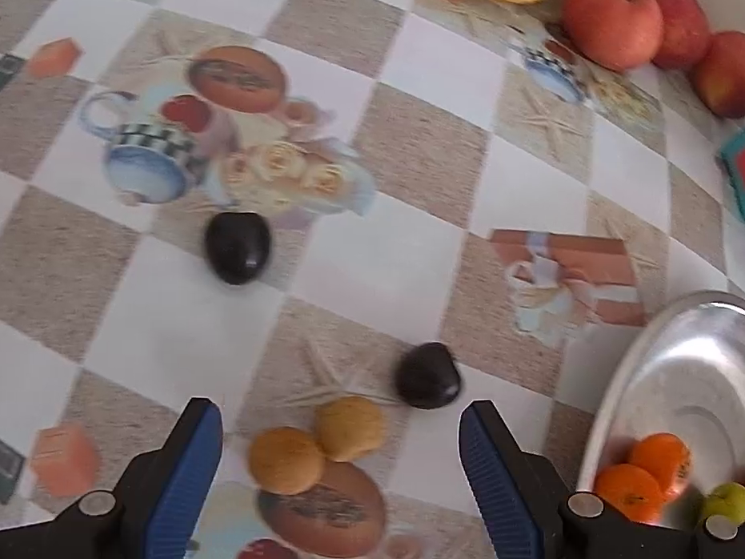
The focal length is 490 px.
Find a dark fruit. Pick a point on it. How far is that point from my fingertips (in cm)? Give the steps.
Where the fingertips would meet: pixel (334, 405), depth ≈ 13.1 cm
Dark fruit: pixel (426, 376), depth ≈ 18.4 cm
Ahead = object depth − fingertip depth = 18.4 − 13.1 = 5.3 cm
Right of the fingertips ≈ 3.5 cm
Down from the fingertips ≈ 0.3 cm
Straight-line distance = √(ahead² + right² + down²) = √(5.3² + 3.5² + 0.3²) = 6.4 cm
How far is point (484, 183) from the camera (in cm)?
23.6
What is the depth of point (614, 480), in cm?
17.3
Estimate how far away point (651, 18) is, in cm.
24.3
